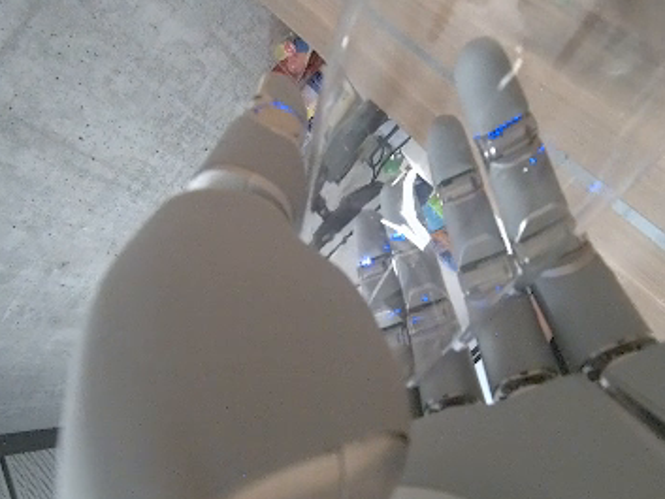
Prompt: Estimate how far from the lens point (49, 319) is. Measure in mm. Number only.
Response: 1296

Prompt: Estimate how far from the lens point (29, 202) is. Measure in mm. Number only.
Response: 1048

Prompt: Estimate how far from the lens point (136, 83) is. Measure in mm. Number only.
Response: 1041

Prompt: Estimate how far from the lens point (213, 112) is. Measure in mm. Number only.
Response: 1207

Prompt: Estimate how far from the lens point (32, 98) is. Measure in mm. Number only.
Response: 932

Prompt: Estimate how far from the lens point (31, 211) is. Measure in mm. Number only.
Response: 1065

